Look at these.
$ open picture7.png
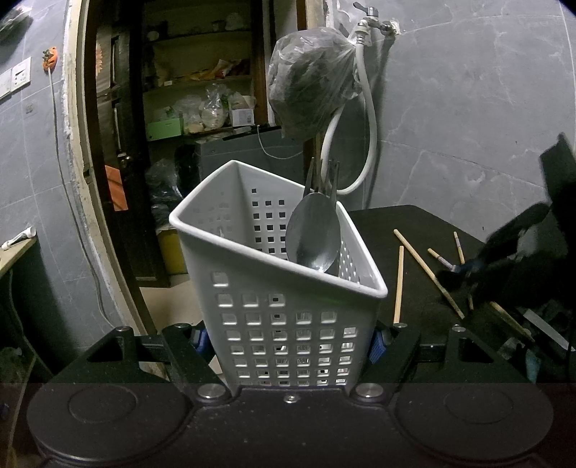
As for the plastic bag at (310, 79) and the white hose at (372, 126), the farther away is the white hose.
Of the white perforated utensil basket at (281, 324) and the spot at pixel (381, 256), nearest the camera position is the white perforated utensil basket at (281, 324).
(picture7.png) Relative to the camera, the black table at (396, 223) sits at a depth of 506mm.
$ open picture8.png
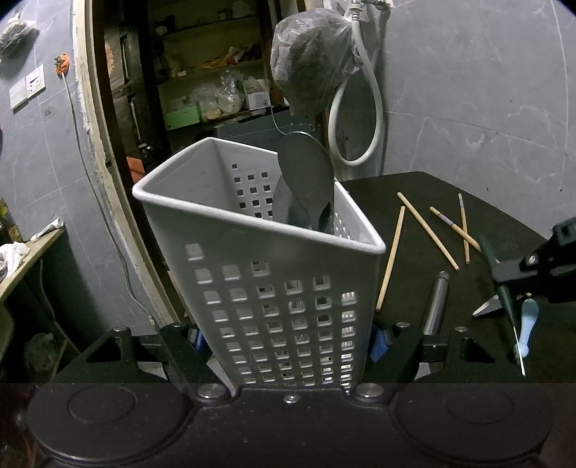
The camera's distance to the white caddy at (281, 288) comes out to 92mm.
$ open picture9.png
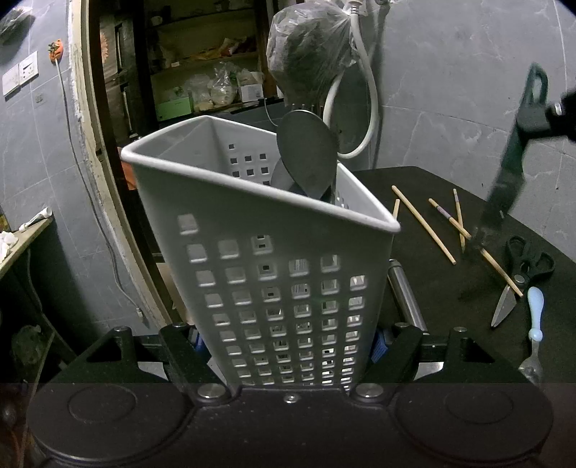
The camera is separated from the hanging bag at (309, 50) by 473mm.
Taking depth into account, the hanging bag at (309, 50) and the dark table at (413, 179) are 365mm apart.
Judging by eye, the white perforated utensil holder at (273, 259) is 78mm from the camera.
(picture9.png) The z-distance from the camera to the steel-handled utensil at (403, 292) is 226mm.
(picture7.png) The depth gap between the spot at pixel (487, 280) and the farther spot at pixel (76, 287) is 471mm.
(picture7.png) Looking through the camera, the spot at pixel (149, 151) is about 1597mm away.
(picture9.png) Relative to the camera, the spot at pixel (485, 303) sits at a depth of 212mm.
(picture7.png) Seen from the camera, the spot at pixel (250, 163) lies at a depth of 1037mm.
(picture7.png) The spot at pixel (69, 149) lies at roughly 509mm from the camera.
